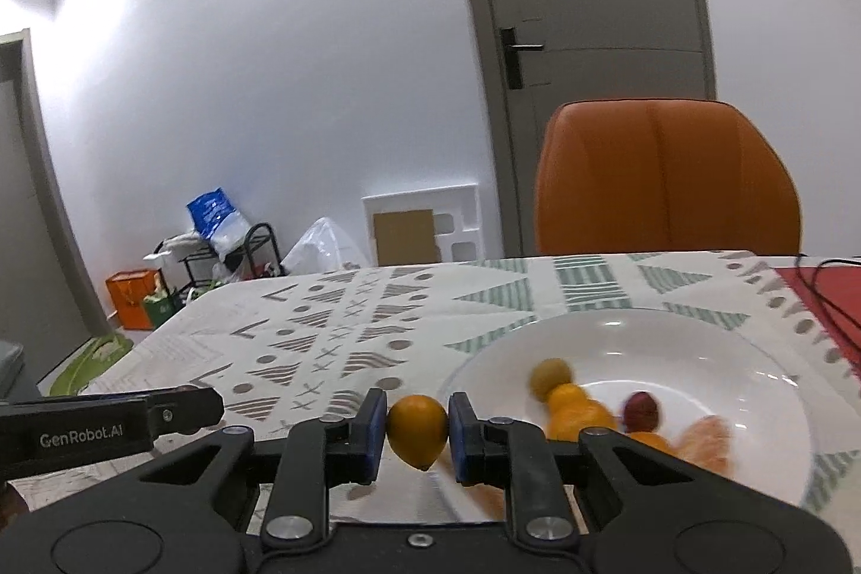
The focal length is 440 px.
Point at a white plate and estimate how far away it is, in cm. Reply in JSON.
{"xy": [699, 369], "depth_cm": 23.5}
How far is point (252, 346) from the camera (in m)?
0.400
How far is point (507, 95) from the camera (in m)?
1.471
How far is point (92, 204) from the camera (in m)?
2.116
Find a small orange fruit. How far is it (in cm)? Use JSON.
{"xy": [561, 396], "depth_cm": 23.7}
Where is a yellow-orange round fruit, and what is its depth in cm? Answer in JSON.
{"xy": [415, 425], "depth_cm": 11.9}
